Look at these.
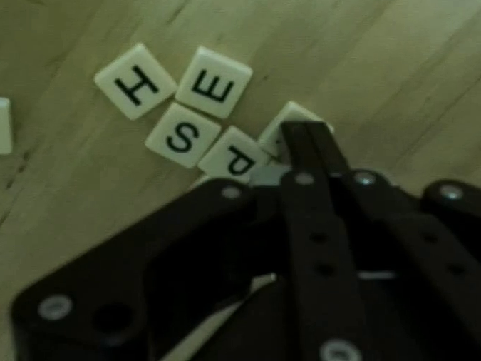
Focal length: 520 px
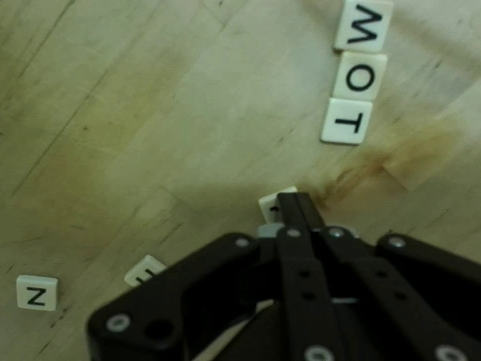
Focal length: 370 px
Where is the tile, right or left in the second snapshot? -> Right.
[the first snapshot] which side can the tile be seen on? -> Left.
